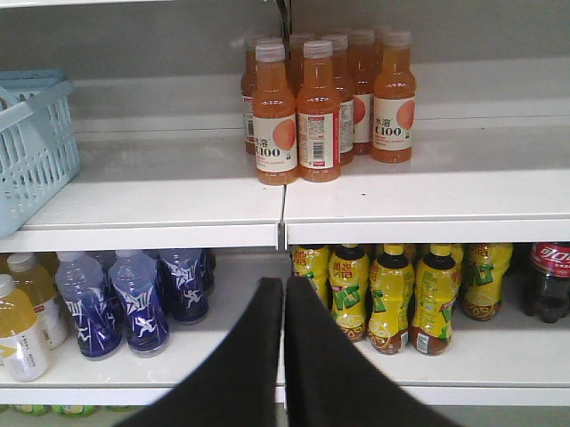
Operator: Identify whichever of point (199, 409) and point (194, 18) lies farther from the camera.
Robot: Point (194, 18) is the farther one.
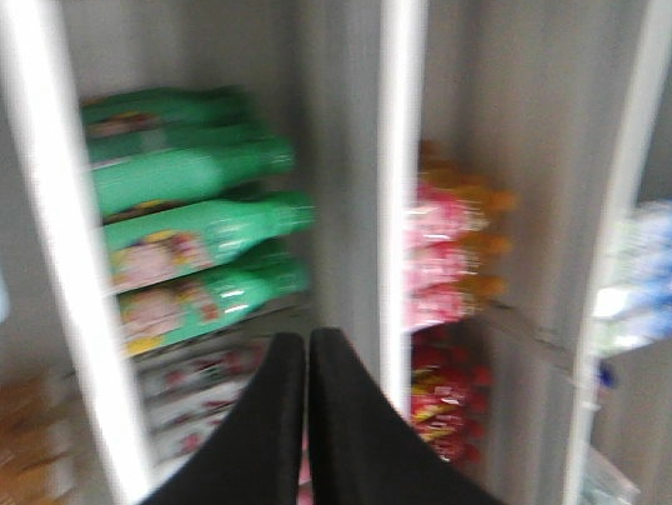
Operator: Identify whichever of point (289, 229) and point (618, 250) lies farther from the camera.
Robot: Point (618, 250) is the farther one.
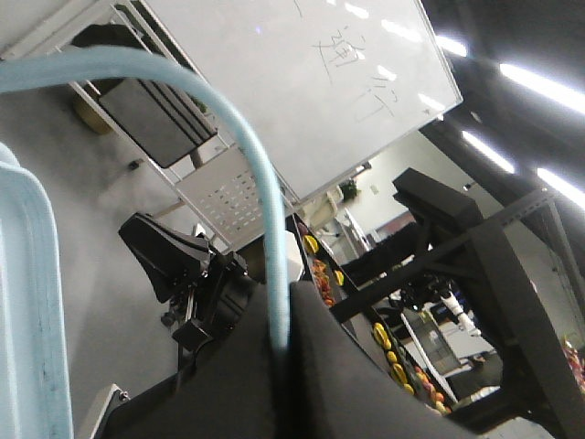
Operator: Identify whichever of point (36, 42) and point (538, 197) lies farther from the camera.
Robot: Point (36, 42) is the farther one.
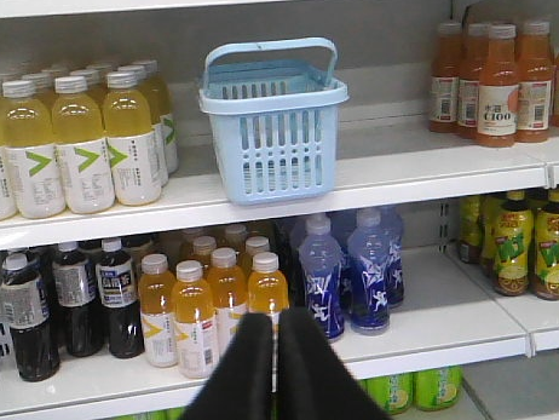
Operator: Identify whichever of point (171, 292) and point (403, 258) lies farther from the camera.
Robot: Point (403, 258) is the farther one.
